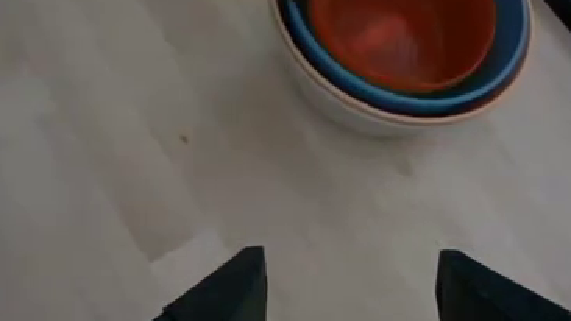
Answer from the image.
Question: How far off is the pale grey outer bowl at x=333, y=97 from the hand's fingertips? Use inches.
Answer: 7.6 inches

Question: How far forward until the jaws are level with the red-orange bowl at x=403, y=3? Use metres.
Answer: 0.291 metres

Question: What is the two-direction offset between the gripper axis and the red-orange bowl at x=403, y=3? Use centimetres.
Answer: Right 6.6 centimetres and up 5.0 centimetres

